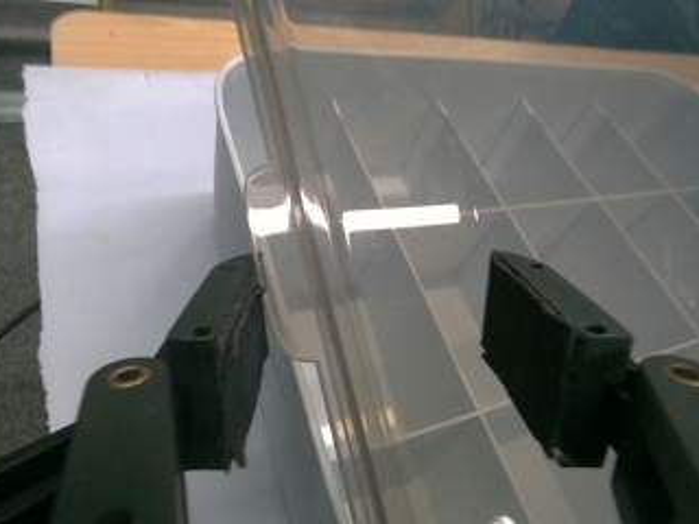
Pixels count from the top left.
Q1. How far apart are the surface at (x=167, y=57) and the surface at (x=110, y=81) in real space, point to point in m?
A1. 0.07 metres.

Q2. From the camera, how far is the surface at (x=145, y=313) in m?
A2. 0.20 metres.

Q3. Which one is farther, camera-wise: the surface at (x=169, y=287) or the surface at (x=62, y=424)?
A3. The surface at (x=169, y=287).

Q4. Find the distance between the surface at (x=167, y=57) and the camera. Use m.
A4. 0.33 metres.

